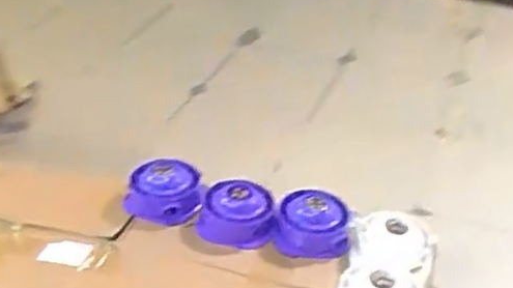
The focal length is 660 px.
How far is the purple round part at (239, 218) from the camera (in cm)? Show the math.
Endpoints: (196, 220), (274, 220)
Actual size ≈ 14.2 cm
Size in the image = 274 - 196 = 78 px
Depth = focal length * actual size / size in the image = 660 * 14.2 / 78 = 120.2 cm
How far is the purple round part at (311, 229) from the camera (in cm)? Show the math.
Endpoints: (275, 221), (349, 221)
Actual size ≈ 13.4 cm
Size in the image = 349 - 275 = 74 px
Depth = focal length * actual size / size in the image = 660 * 13.4 / 74 = 119.5 cm
